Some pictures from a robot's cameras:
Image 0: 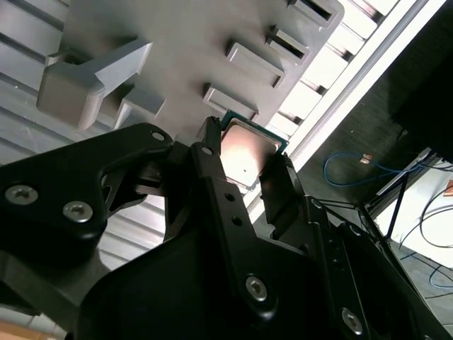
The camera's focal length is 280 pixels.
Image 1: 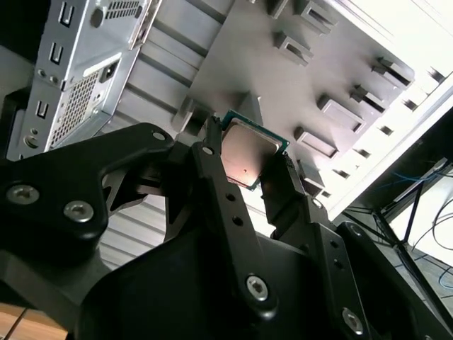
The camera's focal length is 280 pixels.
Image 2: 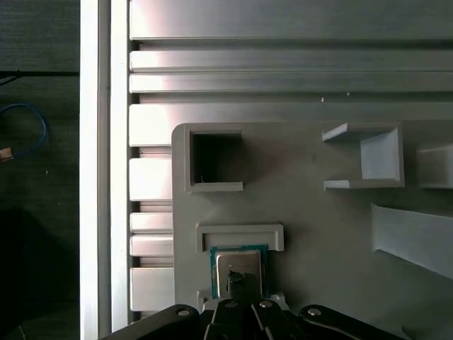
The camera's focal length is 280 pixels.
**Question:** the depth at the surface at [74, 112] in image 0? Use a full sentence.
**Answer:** Measured from the camera, the surface at [74, 112] in image 0 is 0.154 metres away.

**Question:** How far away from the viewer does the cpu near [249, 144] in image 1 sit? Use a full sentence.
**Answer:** The cpu near [249, 144] in image 1 appears at a camera distance of 0.151 metres.

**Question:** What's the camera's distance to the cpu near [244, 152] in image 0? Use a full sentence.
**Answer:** Along the camera's viewing axis, the cpu near [244, 152] in image 0 is 0.151 metres out.

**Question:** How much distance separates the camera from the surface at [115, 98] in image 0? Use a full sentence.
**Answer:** The surface at [115, 98] in image 0 lies at roughly 0.293 metres from the camera.

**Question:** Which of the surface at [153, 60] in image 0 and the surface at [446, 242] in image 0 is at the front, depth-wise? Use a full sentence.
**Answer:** Out of the surface at [153, 60] in image 0 and the surface at [446, 242] in image 0, closest to the camera is the surface at [153, 60] in image 0.

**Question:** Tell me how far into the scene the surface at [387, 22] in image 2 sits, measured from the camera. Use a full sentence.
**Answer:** From the lens, the surface at [387, 22] in image 2 is about 0.209 metres away.

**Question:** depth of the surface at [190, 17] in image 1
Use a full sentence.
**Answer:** The camera's distance to the surface at [190, 17] in image 1 comes out to 0.296 metres.

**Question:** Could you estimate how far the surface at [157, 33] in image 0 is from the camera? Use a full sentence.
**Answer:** The estimated depth of the surface at [157, 33] in image 0 from the camera is 0.260 metres.

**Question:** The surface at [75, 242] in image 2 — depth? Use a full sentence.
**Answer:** The distance between the lens and the surface at [75, 242] in image 2 is 1.048 metres.

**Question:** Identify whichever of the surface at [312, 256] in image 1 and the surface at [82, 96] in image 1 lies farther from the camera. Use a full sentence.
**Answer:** Between the surface at [312, 256] in image 1 and the surface at [82, 96] in image 1, the more distant from the lens is the surface at [82, 96] in image 1.

